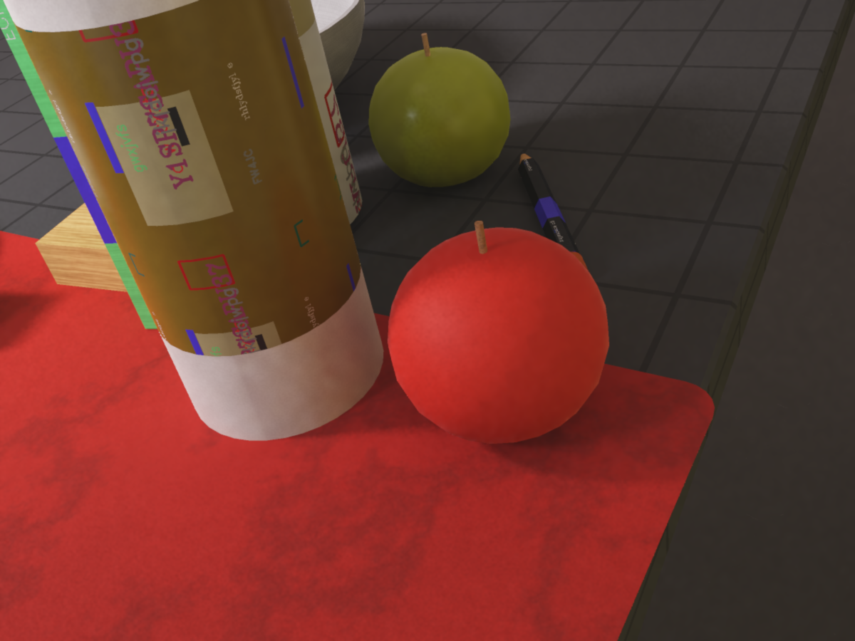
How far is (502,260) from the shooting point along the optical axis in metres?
0.258

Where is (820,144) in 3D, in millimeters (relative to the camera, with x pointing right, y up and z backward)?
(915, 411, -2024)

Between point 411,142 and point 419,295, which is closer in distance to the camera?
point 419,295

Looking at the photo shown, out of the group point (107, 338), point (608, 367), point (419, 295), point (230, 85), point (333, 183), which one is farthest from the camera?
point (107, 338)

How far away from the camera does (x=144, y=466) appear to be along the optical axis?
1.019 feet

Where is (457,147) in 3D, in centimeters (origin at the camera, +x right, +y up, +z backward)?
(1.3, 7.9, -39.6)

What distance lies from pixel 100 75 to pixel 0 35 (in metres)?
0.694

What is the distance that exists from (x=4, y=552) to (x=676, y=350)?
24.0 centimetres

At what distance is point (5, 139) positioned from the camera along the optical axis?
0.595 metres

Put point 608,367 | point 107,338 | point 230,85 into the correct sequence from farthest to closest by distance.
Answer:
point 107,338, point 608,367, point 230,85

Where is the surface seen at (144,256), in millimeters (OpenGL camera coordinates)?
(-87, 20, -268)

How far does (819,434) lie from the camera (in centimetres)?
135.0

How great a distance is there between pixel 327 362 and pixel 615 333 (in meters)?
0.107

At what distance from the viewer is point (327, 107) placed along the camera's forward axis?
37.9cm

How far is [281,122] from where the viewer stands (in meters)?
0.253

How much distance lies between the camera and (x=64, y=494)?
0.307 meters

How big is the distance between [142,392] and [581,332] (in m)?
0.184

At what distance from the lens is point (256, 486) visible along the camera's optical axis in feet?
0.962

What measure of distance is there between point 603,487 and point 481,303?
7.0 cm

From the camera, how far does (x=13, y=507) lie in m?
0.306

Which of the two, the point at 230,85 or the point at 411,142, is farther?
the point at 411,142

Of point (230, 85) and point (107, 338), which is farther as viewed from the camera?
point (107, 338)

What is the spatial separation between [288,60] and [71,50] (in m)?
0.059
